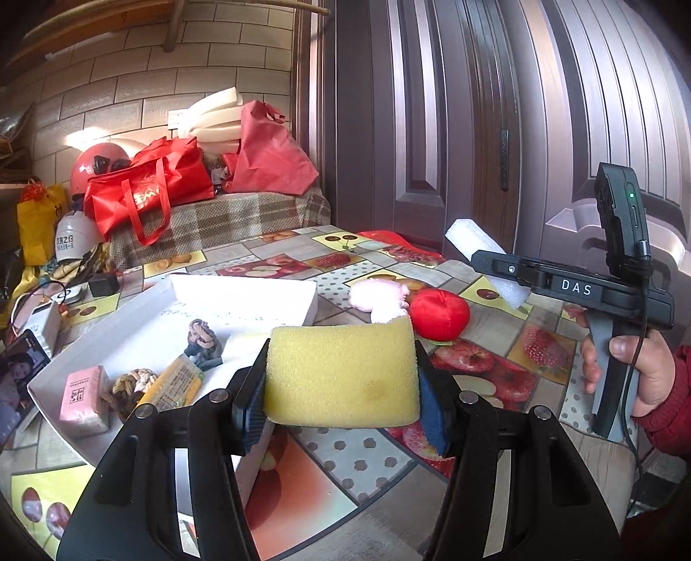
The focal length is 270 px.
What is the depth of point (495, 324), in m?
0.309
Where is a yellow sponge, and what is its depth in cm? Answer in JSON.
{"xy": [349, 376], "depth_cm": 9.4}
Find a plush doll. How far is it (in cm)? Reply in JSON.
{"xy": [382, 297], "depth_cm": 32.2}
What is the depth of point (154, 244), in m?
0.619
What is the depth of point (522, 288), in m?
0.169
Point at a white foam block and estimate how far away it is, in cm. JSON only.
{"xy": [469, 238], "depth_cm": 19.9}
